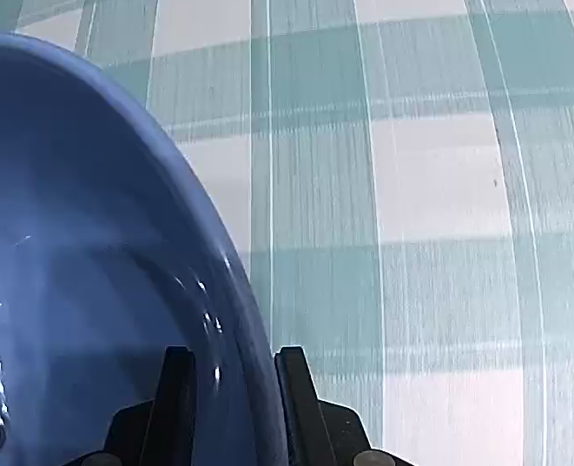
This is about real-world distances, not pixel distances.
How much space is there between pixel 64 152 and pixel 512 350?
23.8 cm

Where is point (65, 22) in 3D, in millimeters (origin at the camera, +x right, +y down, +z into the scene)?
(-188, -184, 408)

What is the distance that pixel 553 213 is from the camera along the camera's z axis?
0.279m

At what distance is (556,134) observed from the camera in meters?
0.291

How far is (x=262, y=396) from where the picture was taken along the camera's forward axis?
89 mm

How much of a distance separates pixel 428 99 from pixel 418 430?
19.3 centimetres

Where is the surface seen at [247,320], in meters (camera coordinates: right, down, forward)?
(-0.007, 0.015, 0.089)

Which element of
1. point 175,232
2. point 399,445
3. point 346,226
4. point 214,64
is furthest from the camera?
point 214,64

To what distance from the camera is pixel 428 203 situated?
298mm

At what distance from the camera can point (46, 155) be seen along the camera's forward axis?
0.151 m

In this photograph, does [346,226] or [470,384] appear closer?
[470,384]

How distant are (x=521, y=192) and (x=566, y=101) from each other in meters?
0.072

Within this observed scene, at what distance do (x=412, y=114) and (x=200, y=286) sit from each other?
209 millimetres

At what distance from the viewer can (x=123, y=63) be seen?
0.377m

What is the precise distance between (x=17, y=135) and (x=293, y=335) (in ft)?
0.630

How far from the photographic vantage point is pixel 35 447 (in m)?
0.168

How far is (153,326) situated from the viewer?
0.166 metres

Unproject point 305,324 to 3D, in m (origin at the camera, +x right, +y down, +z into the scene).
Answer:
(0.011, 0.051, 0.294)

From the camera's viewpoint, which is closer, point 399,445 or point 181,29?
point 399,445

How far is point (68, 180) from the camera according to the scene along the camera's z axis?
15.7 cm

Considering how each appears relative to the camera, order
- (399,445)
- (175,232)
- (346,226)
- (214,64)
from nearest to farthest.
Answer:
(175,232), (399,445), (346,226), (214,64)

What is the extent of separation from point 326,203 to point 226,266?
22.5cm

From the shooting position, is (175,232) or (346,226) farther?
(346,226)
